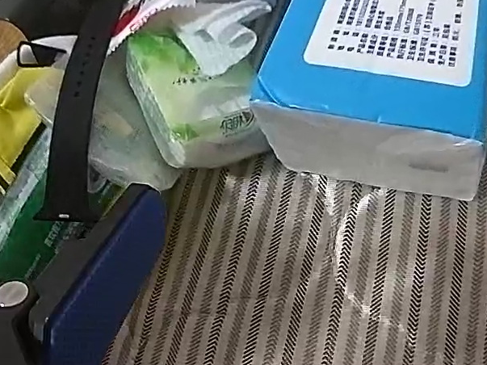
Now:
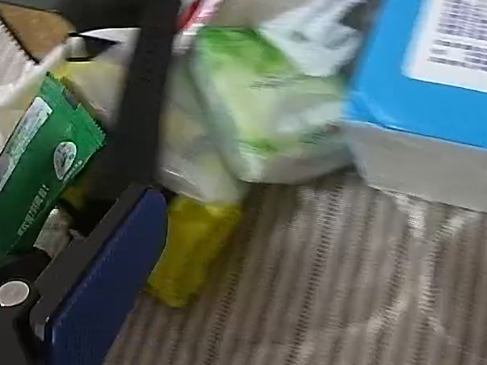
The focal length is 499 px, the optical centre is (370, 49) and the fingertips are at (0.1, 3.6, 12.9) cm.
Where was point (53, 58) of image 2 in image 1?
[7, 64]
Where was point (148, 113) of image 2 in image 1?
[85, 111]
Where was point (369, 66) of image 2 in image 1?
[271, 54]
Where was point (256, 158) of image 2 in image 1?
[179, 143]
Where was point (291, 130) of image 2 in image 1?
[211, 118]
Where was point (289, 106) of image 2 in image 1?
[210, 99]
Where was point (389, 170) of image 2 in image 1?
[296, 149]
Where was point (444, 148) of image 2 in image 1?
[340, 125]
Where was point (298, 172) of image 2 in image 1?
[220, 156]
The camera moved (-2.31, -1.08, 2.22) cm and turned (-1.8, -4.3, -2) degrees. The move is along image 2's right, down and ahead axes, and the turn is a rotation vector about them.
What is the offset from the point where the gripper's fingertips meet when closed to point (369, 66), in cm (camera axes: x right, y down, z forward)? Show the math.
Same point in image 1: (271, 54)
Lens distortion: small
With the camera's turn undone = (271, 54) rotated by (1.8, 4.3, 2) degrees = (310, 36)
Shift in x = 310 - 369 = -59 px
Pixels from centre = 310 - 370 = -60 px
Depth = (focal length * move right - pixels from centre * move ahead) / shift = (499 * (-2.31) - (-60) * 2.22) / (-59) = (-1152.69 - (-133.2)) / (-59) = -1019.49 / (-59) = 17.3 cm
Right of the camera = (x - centre x) * depth / focal length = (369 - 370) * 17.3 / 499 = 0.0 cm
Down from the camera = (y - centre y) * depth / focal length = (66 - 49) * 17.3 / 499 = 0.6 cm
Offset = (right, down, depth) - fingertips = (0.0, 0.6, 17.3) - (0.1, 3.6, 12.9) = (-0.1, -3.0, 4.4) cm
Would closing now pinch that exact spot? no
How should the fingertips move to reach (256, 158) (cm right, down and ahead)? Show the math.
Same point in image 1: (179, 143)
Lens distortion: large, but it mostly cancels out here
With the camera's turn undone = (179, 143) rotated by (1.8, 4.3, 2) degrees = (219, 119)
Shift in y = 119 - 158 = -39 px
Pixels from centre = 119 - 49 = 70 px
Depth = (focal length * move down - pixels from centre * move ahead) / shift = (499 * (-1.08) - 70 * 2.22) / (-39) = (-538.92 - 155.4) / (-39) = -694.32 / (-39) = 17.8 cm
Right of the camera ~ -4.2 cm
Down from the camera ~ 4.0 cm
Offset = (right, down, depth) - fingertips = (-4.2, 4.0, 17.8) - (0.1, 3.6, 12.9) = (-4.3, 0.4, 4.9) cm
Would closing now pinch that exact spot? no
